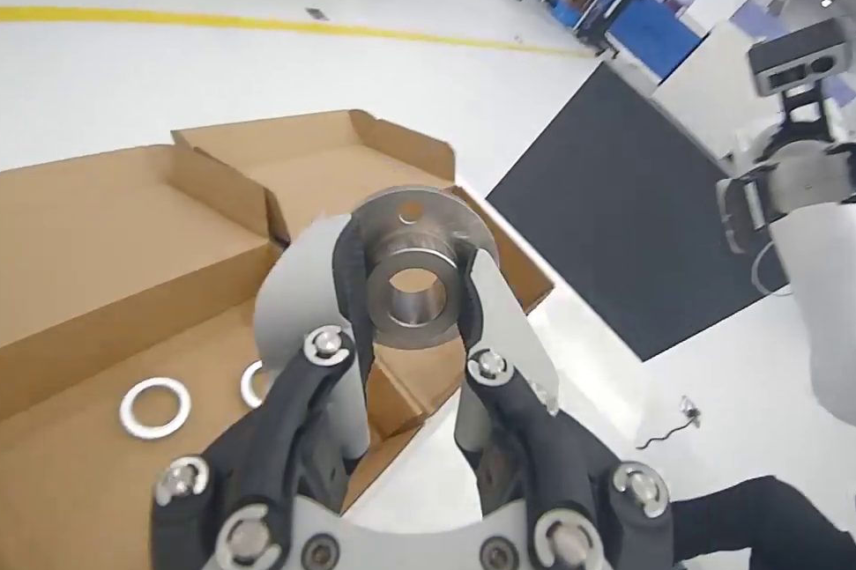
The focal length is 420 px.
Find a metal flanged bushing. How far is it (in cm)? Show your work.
Location: (421, 235)
Edge pixels: (418, 187), (442, 342)
Size in pixels = sqrt((442 - 418)^2 + (342 - 187)^2) = 157 px
True size ≈ 5.2 cm
Distance = focal length * true size / size in pixels = 420 * 5.2 / 157 = 13.9 cm
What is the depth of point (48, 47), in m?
1.403
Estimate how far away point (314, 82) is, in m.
2.103
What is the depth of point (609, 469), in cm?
7.7
